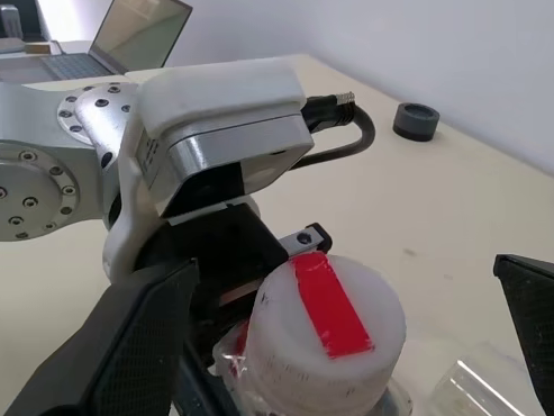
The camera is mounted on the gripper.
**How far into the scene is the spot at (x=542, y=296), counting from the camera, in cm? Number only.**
8.2

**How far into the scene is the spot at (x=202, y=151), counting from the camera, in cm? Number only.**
11.1

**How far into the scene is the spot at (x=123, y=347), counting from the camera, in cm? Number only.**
6.5

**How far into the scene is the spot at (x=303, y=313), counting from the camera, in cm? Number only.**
10.3

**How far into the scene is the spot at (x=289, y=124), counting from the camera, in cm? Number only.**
12.2

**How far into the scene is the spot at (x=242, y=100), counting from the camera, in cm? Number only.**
11.4

